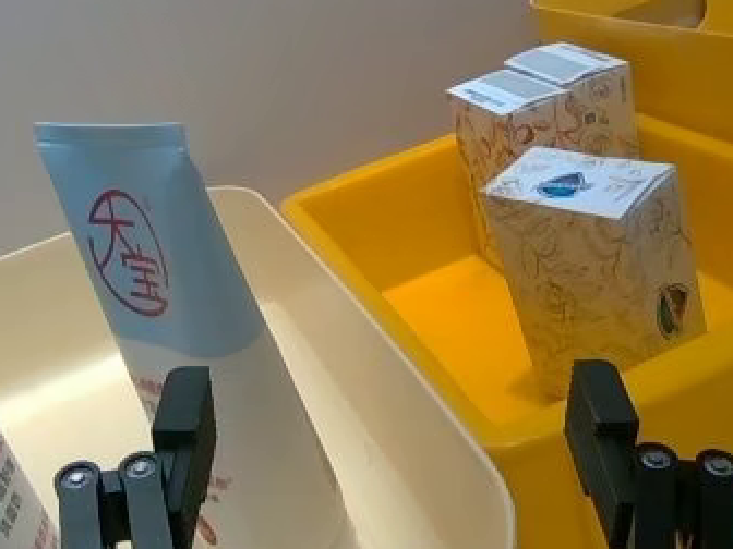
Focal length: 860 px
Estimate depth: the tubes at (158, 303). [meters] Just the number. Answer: 0.239
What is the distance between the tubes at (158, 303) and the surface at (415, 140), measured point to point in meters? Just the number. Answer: 0.303
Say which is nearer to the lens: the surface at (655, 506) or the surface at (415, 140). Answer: surface at (655, 506)
